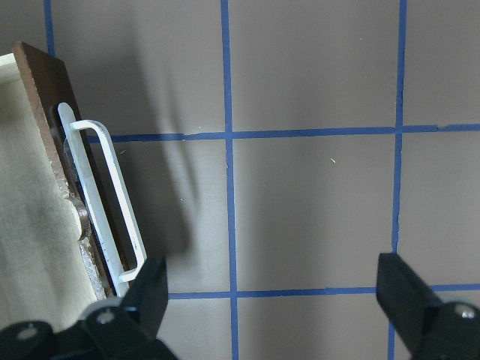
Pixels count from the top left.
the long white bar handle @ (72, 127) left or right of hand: Left.
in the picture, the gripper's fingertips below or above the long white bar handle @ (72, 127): Below.
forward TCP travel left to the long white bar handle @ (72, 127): 19 centimeters.
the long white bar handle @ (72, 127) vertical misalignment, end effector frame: 5 centimeters up.
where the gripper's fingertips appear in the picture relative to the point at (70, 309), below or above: Above.
